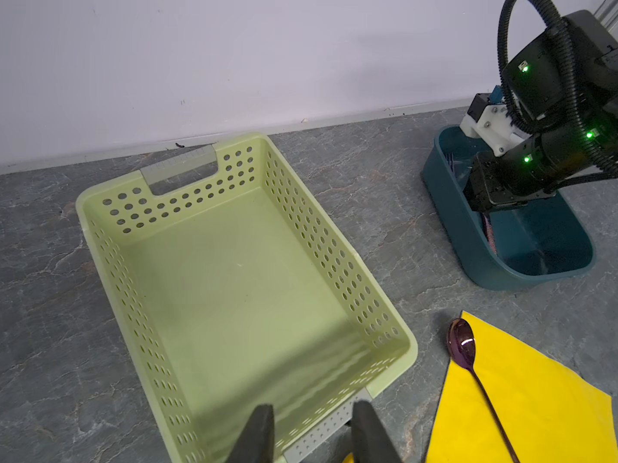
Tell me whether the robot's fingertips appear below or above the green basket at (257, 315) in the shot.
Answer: The robot's fingertips appear below the green basket at (257, 315) in the shot.
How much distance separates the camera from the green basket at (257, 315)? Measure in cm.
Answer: About 33.6 cm from the camera.
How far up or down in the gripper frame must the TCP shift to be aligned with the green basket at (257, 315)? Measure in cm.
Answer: In the tool frame, the vertical correction needed to align with the green basket at (257, 315) is 12.1 cm down.
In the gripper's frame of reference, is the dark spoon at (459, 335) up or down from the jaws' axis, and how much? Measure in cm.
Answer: In the tool frame, the vertical correction needed to align with the dark spoon at (459, 335) is 14.4 cm down.
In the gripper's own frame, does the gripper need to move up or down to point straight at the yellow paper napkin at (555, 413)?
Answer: In the end effector's frame, the vertical direction toward the yellow paper napkin at (555, 413) is down.
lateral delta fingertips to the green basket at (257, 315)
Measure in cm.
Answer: I'd say 5.4 cm to the left.
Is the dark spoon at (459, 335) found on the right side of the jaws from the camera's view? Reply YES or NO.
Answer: YES
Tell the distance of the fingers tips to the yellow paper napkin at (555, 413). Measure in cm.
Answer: Around 39.4 cm to the yellow paper napkin at (555, 413).
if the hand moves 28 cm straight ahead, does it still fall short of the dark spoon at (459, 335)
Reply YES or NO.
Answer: NO
